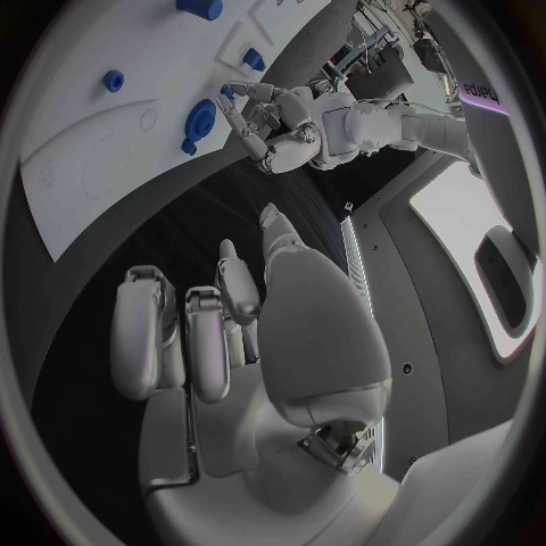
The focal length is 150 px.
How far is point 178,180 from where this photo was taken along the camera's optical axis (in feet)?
0.89

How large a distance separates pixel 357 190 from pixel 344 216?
1.778 ft

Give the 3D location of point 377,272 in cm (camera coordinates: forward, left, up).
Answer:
(176.2, -145.4, -0.1)

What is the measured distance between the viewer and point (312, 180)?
8.233 ft

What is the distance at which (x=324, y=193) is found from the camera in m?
2.63

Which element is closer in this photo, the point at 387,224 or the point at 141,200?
the point at 141,200

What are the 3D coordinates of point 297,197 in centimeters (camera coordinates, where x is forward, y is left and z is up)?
(168.3, -33.2, 69.8)

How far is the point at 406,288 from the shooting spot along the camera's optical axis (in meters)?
1.31

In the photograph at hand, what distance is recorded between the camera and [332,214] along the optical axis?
2709 millimetres

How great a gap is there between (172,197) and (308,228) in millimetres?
1529

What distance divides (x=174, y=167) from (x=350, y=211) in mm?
3289

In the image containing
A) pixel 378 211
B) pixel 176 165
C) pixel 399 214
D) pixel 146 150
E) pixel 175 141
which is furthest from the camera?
pixel 378 211

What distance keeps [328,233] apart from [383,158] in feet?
5.51

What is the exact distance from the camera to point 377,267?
1793mm

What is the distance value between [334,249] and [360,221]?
3.155ft

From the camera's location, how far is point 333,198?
2722 millimetres

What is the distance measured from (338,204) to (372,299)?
177.9 cm

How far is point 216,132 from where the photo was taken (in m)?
0.27

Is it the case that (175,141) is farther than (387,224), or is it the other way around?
(387,224)

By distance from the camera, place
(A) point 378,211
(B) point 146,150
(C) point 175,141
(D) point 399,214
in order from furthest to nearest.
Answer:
(A) point 378,211, (D) point 399,214, (C) point 175,141, (B) point 146,150

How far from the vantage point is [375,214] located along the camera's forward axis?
86.71 inches

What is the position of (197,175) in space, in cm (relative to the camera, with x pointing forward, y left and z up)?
(33.6, 18.2, 19.7)

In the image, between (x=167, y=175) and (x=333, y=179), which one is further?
(x=333, y=179)
